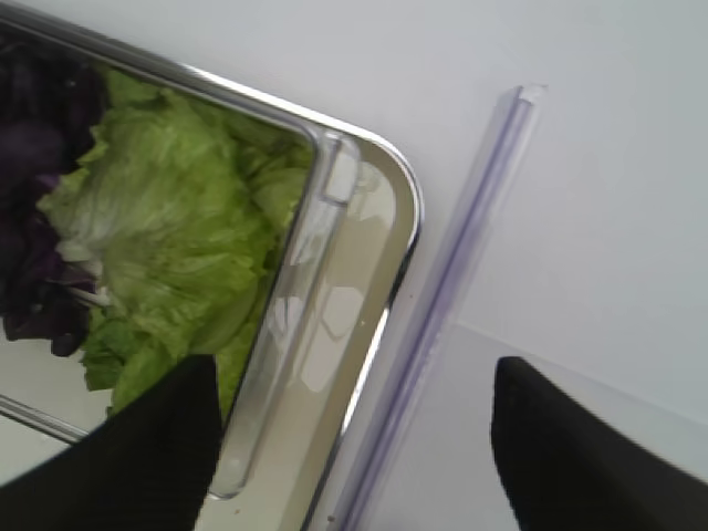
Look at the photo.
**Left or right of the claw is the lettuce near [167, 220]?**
left

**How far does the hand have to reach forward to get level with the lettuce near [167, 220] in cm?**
8.8

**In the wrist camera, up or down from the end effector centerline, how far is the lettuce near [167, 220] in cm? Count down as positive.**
-1.2

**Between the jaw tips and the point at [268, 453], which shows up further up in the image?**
the jaw tips

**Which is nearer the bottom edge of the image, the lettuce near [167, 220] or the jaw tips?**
the jaw tips

